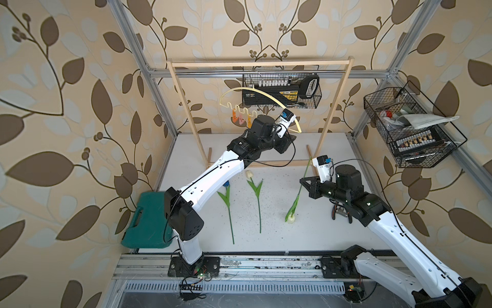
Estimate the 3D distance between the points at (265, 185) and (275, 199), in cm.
9.2
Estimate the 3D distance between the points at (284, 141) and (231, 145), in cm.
19.5
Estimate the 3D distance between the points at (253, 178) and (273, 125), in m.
0.51
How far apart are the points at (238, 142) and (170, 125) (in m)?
0.83
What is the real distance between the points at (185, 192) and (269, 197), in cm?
56.3
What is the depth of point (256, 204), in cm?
92.7
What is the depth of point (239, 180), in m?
1.02
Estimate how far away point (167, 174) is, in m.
1.06
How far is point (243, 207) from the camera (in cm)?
92.6
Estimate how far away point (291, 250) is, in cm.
80.6
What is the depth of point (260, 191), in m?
0.97
